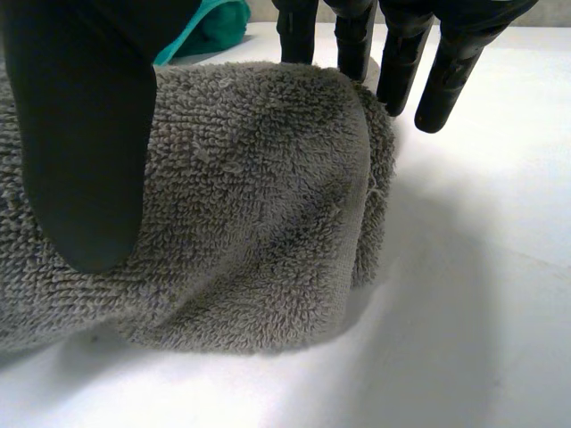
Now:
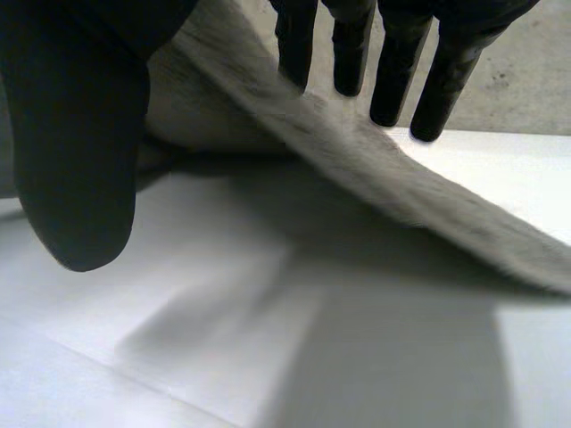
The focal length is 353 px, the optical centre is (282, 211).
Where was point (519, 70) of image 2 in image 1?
out of view
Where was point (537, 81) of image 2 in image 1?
out of view
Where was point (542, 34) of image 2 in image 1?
out of view
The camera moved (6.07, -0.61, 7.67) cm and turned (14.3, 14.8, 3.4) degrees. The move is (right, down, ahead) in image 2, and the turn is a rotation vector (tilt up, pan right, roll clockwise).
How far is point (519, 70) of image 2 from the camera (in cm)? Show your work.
In image 1: out of view, so can't triangulate
Estimated depth ≈ 47.3 cm
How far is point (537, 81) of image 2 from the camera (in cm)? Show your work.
In image 1: out of view, so can't triangulate
Estimated depth ≈ 46.8 cm
